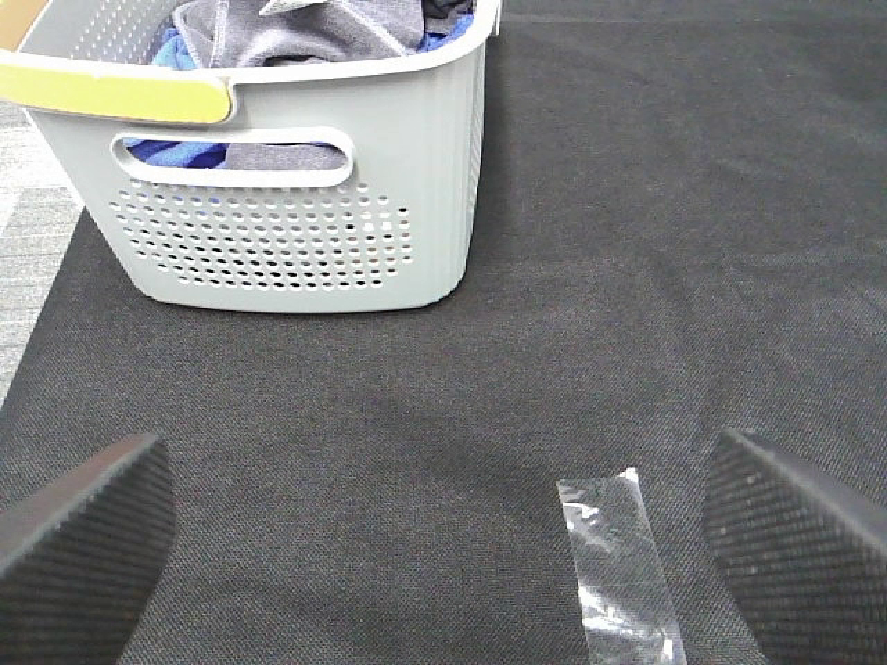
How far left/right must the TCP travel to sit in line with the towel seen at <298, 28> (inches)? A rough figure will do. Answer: left: 3
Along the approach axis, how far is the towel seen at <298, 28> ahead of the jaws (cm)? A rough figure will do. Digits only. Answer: 39
